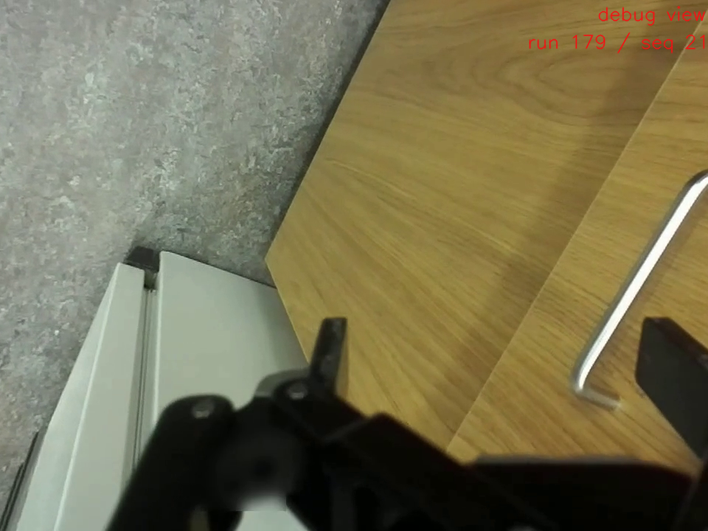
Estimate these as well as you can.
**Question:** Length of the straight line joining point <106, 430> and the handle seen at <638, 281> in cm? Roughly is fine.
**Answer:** 43 cm.

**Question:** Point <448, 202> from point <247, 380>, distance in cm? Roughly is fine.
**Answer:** 33 cm.

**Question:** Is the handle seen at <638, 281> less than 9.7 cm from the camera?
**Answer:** Nope.

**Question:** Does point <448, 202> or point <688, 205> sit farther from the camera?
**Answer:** Point <448, 202>.

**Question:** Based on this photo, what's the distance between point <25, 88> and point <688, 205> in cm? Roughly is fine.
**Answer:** 86 cm.

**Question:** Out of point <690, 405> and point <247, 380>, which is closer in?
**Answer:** Point <690, 405>.

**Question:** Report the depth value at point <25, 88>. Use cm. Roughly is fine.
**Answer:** 79 cm.

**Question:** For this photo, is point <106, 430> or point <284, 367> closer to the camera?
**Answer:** Point <106, 430>.

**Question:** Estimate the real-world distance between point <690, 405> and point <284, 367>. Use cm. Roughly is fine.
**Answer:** 60 cm.

